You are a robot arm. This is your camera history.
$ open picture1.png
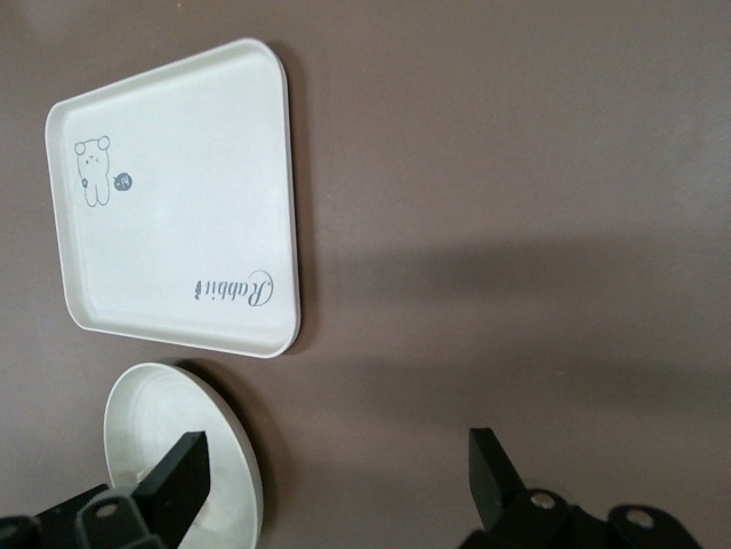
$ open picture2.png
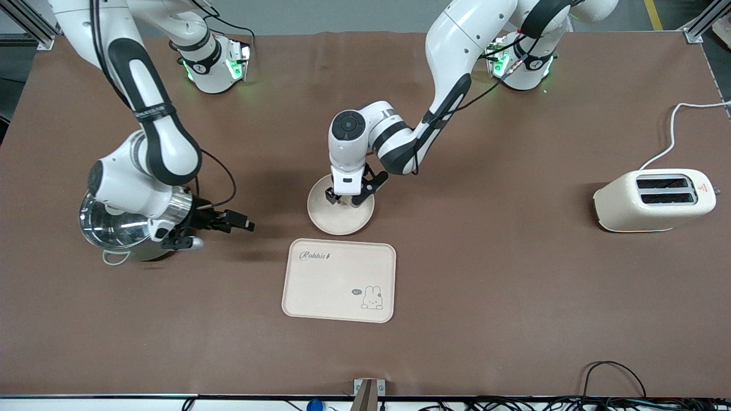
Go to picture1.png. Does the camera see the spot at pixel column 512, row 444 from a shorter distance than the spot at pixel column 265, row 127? yes
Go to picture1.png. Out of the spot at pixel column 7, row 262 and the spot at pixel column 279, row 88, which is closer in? It looks like the spot at pixel column 279, row 88 is nearer.
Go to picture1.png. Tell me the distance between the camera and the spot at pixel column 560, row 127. 21.6 centimeters, roughly.
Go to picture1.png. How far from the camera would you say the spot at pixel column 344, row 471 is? That's 31.4 centimeters.
